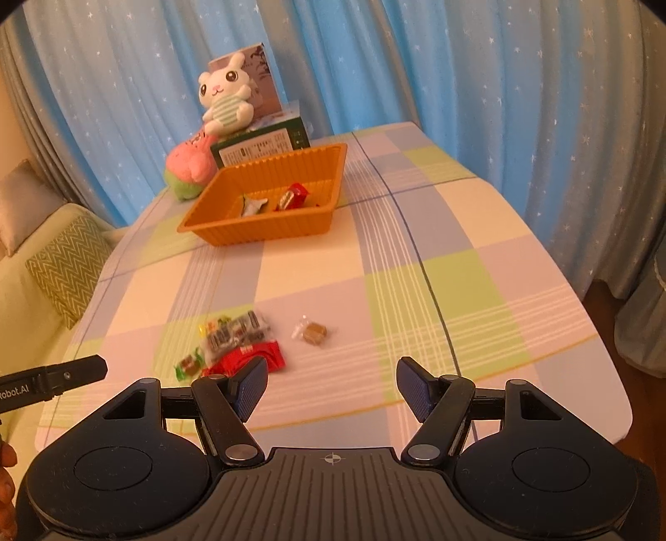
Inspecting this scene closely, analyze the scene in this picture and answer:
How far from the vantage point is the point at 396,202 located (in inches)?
18.97

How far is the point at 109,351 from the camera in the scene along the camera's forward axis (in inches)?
15.59

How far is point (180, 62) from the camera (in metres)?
0.734

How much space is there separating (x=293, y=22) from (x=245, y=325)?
772mm

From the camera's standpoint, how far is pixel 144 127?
3.052ft

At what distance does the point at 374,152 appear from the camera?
64.8cm

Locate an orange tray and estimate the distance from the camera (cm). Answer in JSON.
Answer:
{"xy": [267, 233], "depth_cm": 47.3}

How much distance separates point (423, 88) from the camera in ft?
2.387

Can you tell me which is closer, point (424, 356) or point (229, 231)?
point (424, 356)

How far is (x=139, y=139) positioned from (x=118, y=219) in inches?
21.32

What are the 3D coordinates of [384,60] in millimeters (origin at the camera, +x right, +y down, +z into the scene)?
(139, -616, 670)

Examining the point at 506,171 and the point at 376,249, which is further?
the point at 506,171

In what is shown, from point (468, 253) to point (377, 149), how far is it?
1.316 ft

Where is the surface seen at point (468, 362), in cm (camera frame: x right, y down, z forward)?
(12.8, 7.1, 27.0)

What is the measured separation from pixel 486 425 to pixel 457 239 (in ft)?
0.844

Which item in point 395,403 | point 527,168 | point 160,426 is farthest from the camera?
point 527,168

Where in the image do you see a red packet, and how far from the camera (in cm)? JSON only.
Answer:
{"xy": [291, 197], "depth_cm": 49.2}

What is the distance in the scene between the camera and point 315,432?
259 mm

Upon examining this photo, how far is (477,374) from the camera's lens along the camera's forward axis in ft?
0.851
